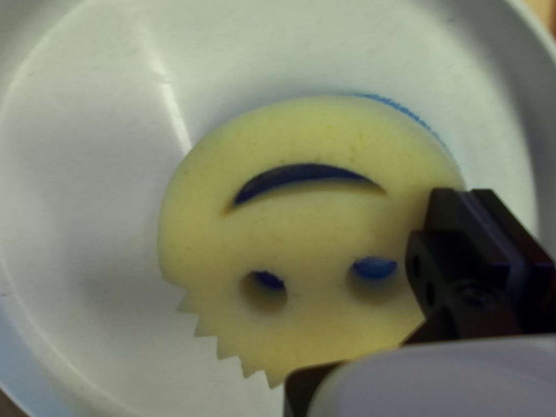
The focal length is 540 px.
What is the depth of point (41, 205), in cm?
22.2
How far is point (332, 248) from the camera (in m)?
0.165
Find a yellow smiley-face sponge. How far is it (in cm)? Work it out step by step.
Position in the image: (285, 220)
Edge pixels: (167, 280), (462, 183)
Span in the image = √((462 − 167)² + (280 − 183)²) = 311 px
Real span ≈ 9.4 cm
Depth = focal length × real span / span in the image = 540 × 9.4 / 311 = 16.3 cm
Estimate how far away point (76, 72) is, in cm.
19.9
